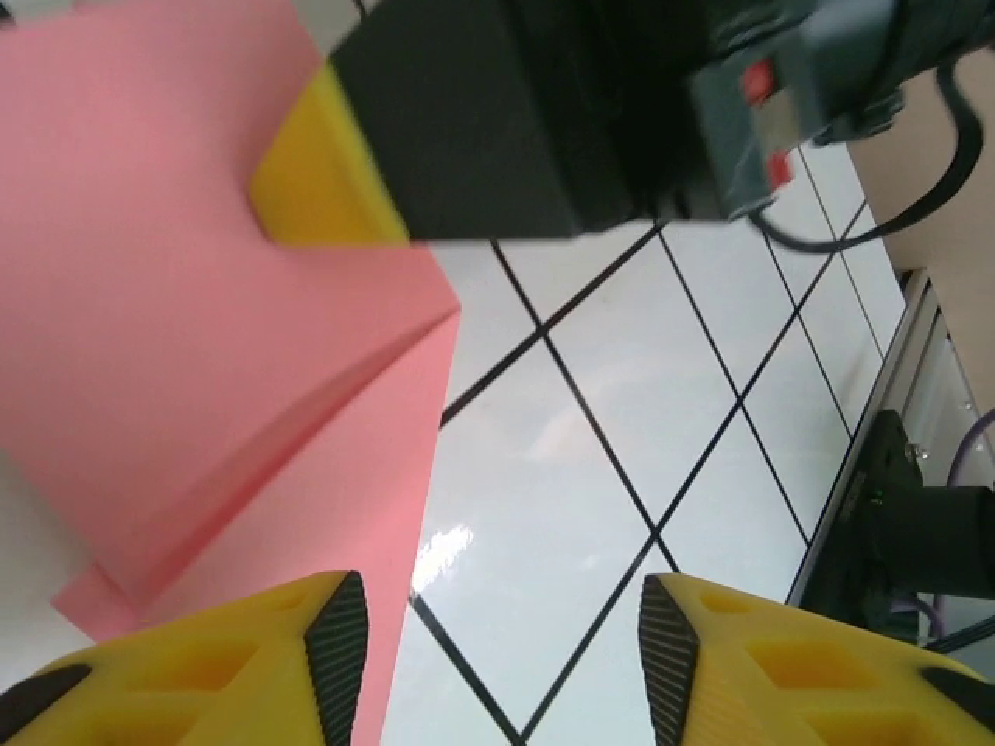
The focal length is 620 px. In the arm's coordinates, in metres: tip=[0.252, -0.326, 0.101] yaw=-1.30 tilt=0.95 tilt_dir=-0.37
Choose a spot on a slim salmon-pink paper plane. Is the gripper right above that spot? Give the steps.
Slim salmon-pink paper plane: at (223, 404)
Where the gripper would land: (286, 572)
Offset right in the image ~ -0.020 m
Offset up in the image ~ 0.042 m
Image right, in the arm's axes = (cos(yaw), sin(yaw)) = (cos(-1.30), sin(-1.30)) = (0.267, -0.964)
Image up, in the arm's axes = (-sin(yaw), cos(yaw)) = (0.964, 0.267)
Move = offset right * image right + offset up * image up = -0.020 * (0.267, -0.964) + 0.042 * (0.964, 0.267) = (0.035, 0.030) m
Target = tip + move = (0.252, -0.326) + (0.035, 0.030) = (0.287, -0.296) m
Distance to move = sqrt(0.035**2 + 0.030**2) = 0.046 m
Lined up (within 0.02 m)? 0.046 >= 0.02, so no
